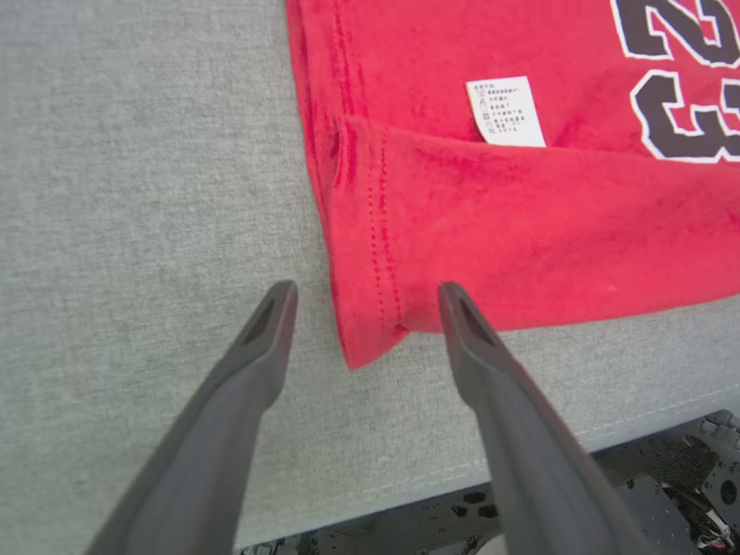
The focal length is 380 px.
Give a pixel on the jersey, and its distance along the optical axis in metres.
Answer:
(543,216), 0.143 metres

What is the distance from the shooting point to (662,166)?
14.9 centimetres

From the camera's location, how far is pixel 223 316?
125mm

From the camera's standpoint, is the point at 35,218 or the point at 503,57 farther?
the point at 503,57

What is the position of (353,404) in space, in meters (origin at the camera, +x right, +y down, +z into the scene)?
(-0.006, 0.045, 0.135)

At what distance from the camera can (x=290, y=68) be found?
0.430ft

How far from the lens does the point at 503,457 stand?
6.7cm

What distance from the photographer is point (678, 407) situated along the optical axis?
163 millimetres

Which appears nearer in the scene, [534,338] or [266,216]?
[266,216]

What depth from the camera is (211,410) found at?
0.069m

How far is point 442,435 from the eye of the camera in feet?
0.466

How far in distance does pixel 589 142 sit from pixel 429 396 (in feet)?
0.396

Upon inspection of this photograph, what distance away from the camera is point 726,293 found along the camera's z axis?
6.44 inches

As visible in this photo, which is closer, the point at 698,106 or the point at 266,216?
the point at 266,216

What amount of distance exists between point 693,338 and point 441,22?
177 millimetres

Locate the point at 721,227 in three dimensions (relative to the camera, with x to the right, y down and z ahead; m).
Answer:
(0.160, -0.023, 0.162)

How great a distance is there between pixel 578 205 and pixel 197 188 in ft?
0.458

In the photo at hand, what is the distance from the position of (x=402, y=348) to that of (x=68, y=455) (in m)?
0.111
